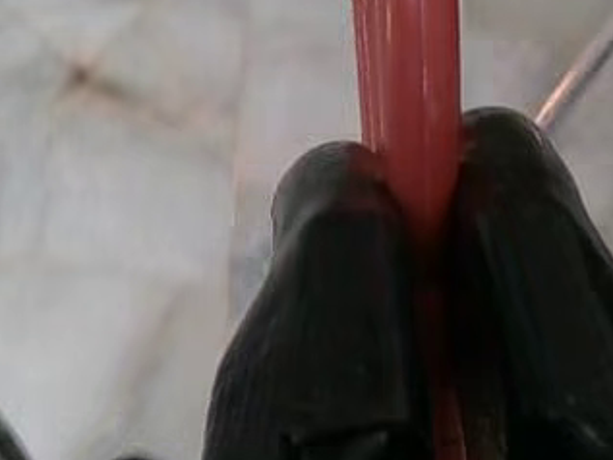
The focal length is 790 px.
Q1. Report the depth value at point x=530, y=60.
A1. Approximately 0.894 m.

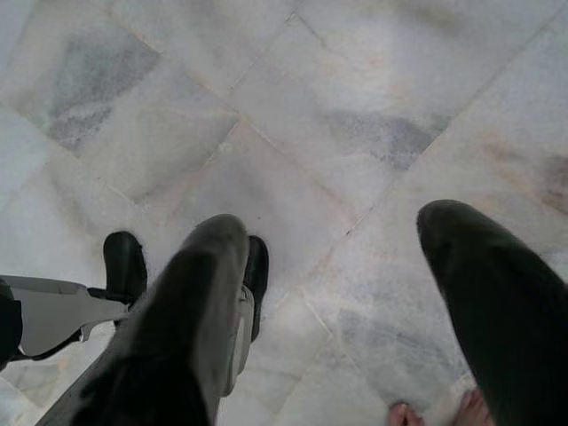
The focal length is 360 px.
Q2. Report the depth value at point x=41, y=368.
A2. Approximately 0.679 m.

